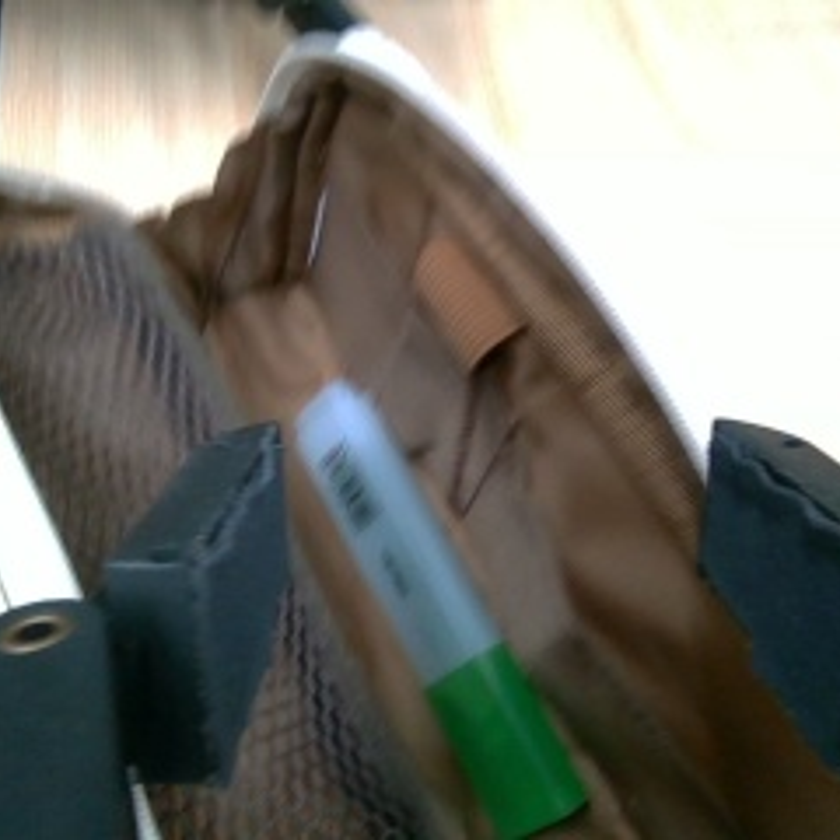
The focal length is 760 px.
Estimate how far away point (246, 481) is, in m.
0.09
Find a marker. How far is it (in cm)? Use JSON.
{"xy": [425, 607], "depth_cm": 18.9}
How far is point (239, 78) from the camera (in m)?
0.28
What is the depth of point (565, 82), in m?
0.30
